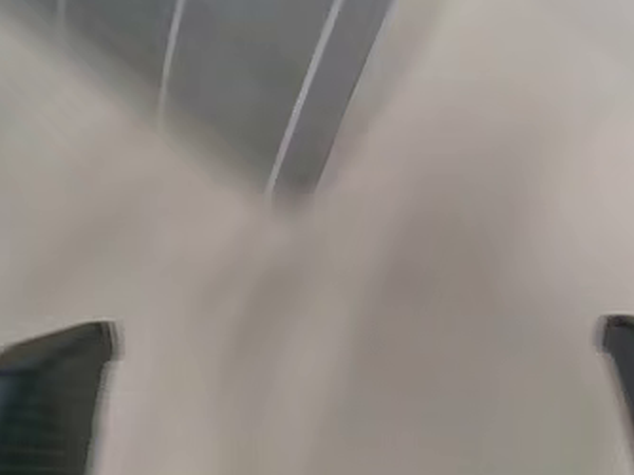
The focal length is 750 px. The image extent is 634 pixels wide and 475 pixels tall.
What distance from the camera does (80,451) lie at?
0.287 feet

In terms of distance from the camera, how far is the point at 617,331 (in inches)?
3.95

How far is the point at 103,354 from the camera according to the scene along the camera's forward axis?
0.100 meters

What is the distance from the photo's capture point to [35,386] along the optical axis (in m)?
0.076
